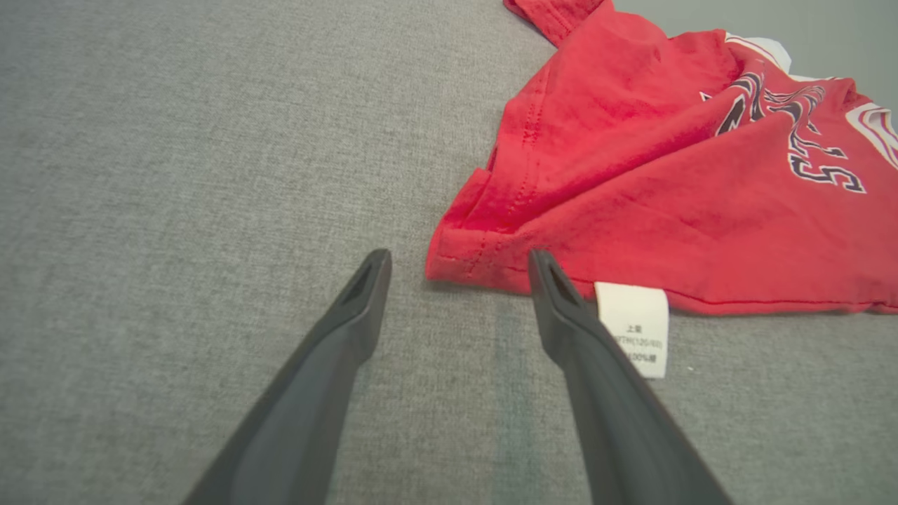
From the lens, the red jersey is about 15.4 cm away.
